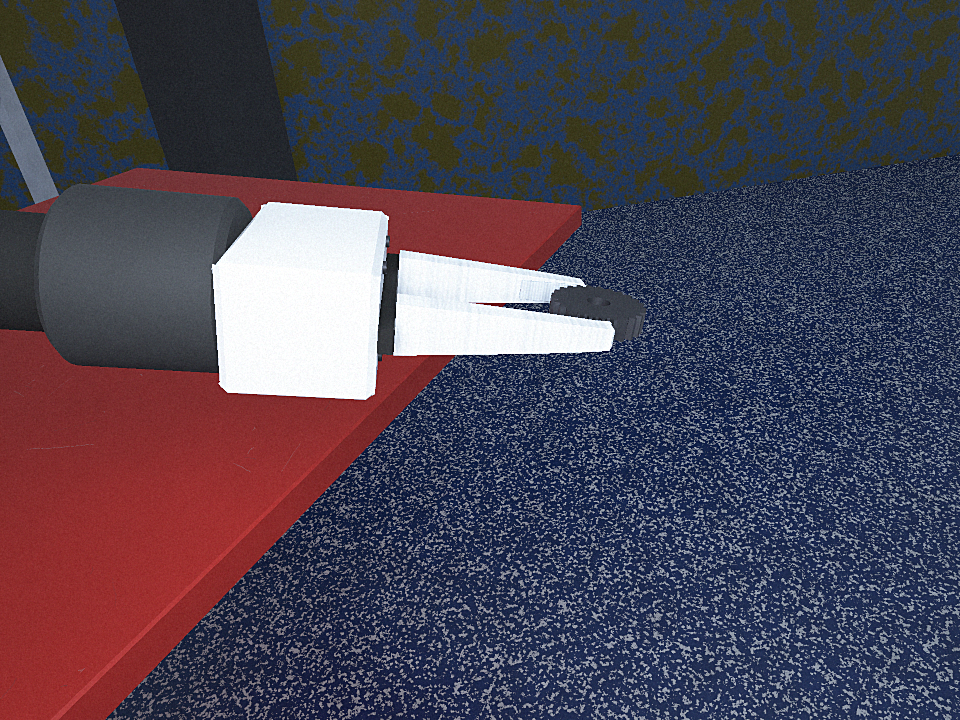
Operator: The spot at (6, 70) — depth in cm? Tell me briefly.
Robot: That's 230.1 cm.
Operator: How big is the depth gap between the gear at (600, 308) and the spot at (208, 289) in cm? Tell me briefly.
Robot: 4.4 cm, approximately.
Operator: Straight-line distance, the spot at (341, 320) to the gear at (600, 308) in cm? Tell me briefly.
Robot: It's about 10.8 cm.
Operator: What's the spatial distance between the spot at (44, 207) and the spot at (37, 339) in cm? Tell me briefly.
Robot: Close to 53.9 cm.
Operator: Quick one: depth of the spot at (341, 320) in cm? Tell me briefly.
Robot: Looks like 23.5 cm.
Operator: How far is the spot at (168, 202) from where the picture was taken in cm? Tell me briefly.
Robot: The camera is 24.6 cm from the spot at (168, 202).
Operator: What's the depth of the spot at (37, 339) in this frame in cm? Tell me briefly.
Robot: Somewhere near 71.5 cm.
